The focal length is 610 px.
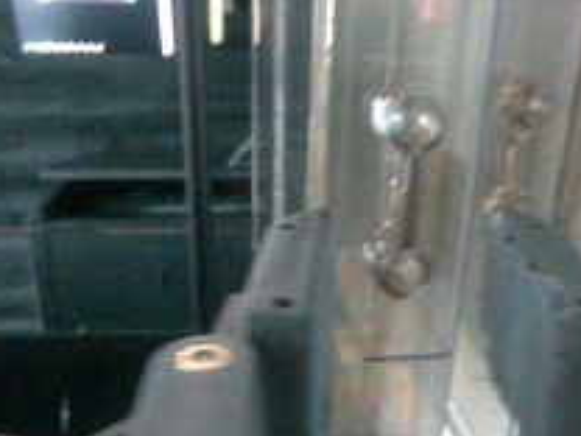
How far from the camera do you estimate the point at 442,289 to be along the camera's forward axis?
128 mm

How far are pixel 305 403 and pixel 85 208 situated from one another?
1.37m

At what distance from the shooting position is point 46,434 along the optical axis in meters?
1.17

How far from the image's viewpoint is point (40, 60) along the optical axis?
1791 millimetres

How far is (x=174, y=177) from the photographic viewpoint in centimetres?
141.9

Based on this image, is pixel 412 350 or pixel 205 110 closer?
pixel 412 350

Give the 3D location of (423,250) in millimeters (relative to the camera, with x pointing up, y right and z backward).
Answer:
(-7, 28, -123)

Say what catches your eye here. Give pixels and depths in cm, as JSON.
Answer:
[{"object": "small metal handle", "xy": [398, 197], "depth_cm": 11.3}]

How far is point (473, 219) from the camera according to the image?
12.0 centimetres

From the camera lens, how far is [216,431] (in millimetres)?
61

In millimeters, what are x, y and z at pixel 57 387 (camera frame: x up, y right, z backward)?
(-310, -423, -1144)

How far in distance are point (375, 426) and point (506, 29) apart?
0.09 m

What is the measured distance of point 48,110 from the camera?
183.1 cm

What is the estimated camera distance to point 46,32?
1.56 m

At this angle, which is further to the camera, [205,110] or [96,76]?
[96,76]

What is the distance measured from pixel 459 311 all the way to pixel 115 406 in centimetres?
112.7

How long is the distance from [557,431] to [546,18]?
2.83 inches

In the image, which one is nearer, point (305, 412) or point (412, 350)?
point (305, 412)
